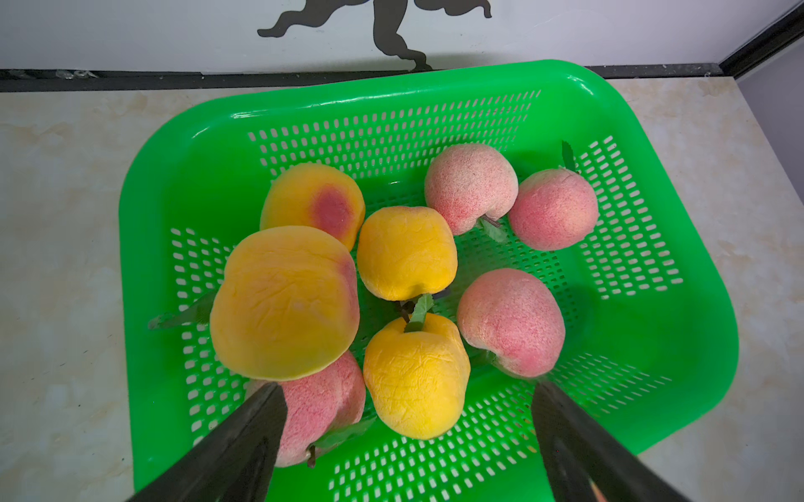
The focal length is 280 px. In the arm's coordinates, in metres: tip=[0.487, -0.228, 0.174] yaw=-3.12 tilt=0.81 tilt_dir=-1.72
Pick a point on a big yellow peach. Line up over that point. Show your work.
Big yellow peach: pixel (285, 304)
Spot straight below the gripper: (380, 374)
Offset right in the picture: about -0.048 m
Offset up in the picture: about 0.033 m
Picture right, in the arm's axes = (cos(yaw), sin(yaw)) = (cos(-3.12), sin(-3.12)) = (-1.000, -0.022)
Picture up, in the arm's axes = (-sin(yaw), cos(yaw)) = (0.022, -1.000)
Move = offset right * picture right + offset up * picture up = -0.048 * (-1.000, -0.022) + 0.033 * (0.022, -1.000) = (0.049, -0.032) m
New position = tip + move = (0.487, -0.228) + (0.049, -0.032) = (0.536, -0.260) m
Length of the move = sqrt(0.049^2 + (-0.032)^2) = 0.059 m
Lined up to begin with (within 0.02 m)? 0.059 >= 0.02, so no
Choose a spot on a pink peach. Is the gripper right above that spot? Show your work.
Pink peach: pixel (321, 404)
Spot straight below the gripper: (380, 374)
Offset right in the picture: about -0.033 m
Offset up in the picture: about -0.013 m
Picture right, in the arm's axes = (cos(yaw), sin(yaw)) = (cos(-3.12), sin(-3.12)) = (-1.000, -0.022)
Picture up, in the arm's axes = (-sin(yaw), cos(yaw)) = (0.022, -1.000)
Move = offset right * picture right + offset up * picture up = -0.033 * (-1.000, -0.022) + (-0.013) * (0.022, -1.000) = (0.033, 0.014) m
New position = tip + move = (0.487, -0.228) + (0.033, 0.014) = (0.520, -0.214) m
Length of the move = sqrt(0.033^2 + 0.014^2) = 0.036 m
Lined up (within 0.02 m)? 0.036 >= 0.02, so no
